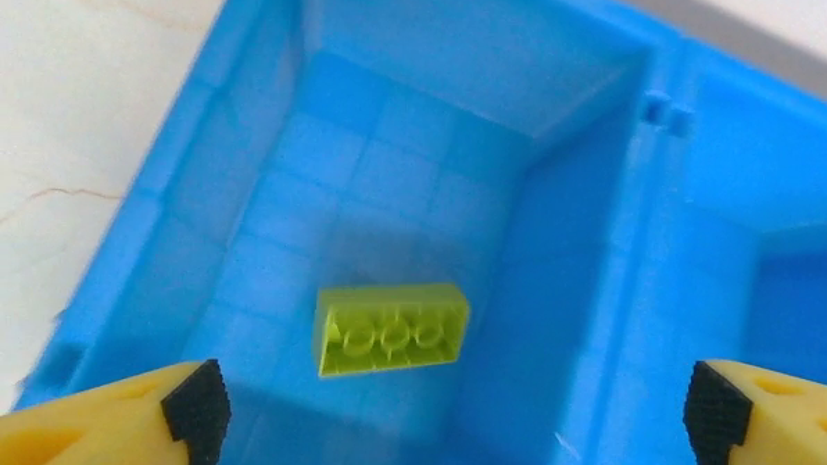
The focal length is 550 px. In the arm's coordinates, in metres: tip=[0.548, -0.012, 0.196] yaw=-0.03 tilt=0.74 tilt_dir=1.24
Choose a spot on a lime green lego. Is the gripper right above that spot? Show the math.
Lime green lego: pixel (371, 329)
Where the gripper would land: (362, 354)
Gap right in the image: about 0.003 m
Gap up in the image: about 0.010 m
Image right, in the arm's axes = (cos(yaw), sin(yaw)) = (cos(-0.03), sin(-0.03)) = (1.000, -0.030)
Image up, in the arm's axes = (-sin(yaw), cos(yaw)) = (0.030, 1.000)
Move = gap right * image right + gap up * image up = 0.003 * (1.000, -0.030) + 0.010 * (0.030, 1.000) = (0.003, 0.010) m
Target = tip + move = (0.548, -0.012) + (0.003, 0.010) = (0.551, -0.002) m
Length of the move = sqrt(0.003^2 + 0.010^2) = 0.010 m
Lined up (within 0.02 m)? 0.010 < 0.02, so yes
